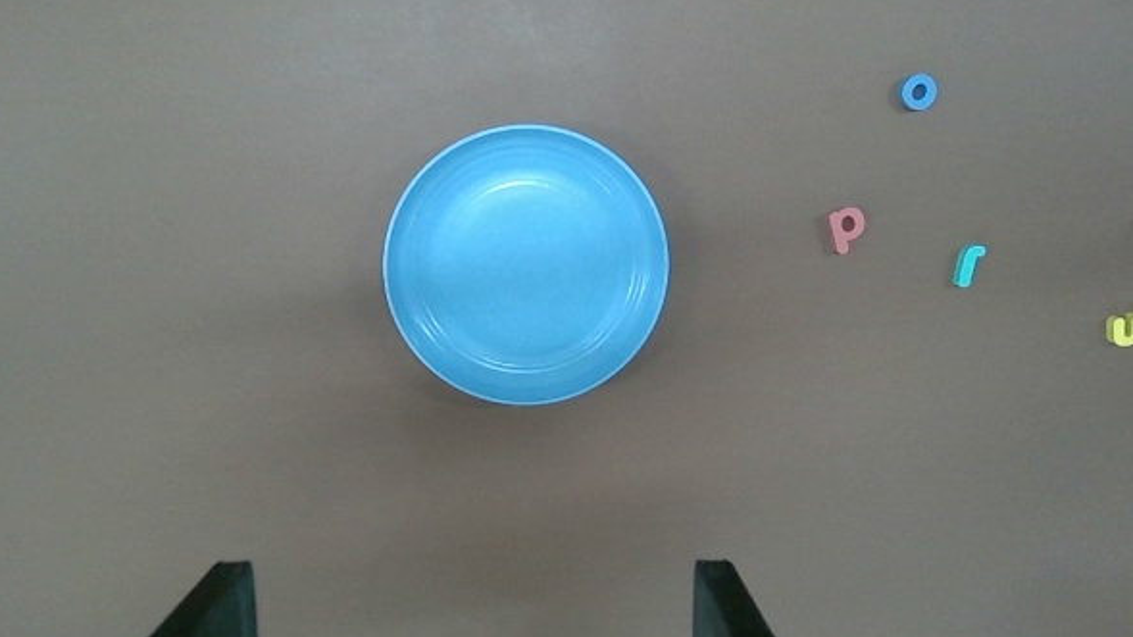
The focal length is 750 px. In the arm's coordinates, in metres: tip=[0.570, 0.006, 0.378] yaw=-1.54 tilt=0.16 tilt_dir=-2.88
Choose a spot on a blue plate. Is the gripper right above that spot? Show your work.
Blue plate: pixel (528, 239)
Where the gripper would land: (488, 252)
Error right in the image ≈ 0.028 m
Error up in the image ≈ 0.008 m
Image right, in the arm's axes = (cos(yaw), sin(yaw)) = (cos(-1.54), sin(-1.54)) = (0.031, -1.000)
Image up, in the arm's axes = (-sin(yaw), cos(yaw)) = (1.000, 0.031)
Move = error right × image right + error up × image up = 0.028 × (0.031, -1.000) + 0.008 × (1.000, 0.031) = (0.009, -0.028) m
Target = tip + move = (0.570, 0.006) + (0.009, -0.028) = (0.579, -0.022) m
Distance to move = √(0.009² + (-0.028)²) = 0.029 m
Lined up (within 0.02 m)? 0.029 ≥ 0.02, so no
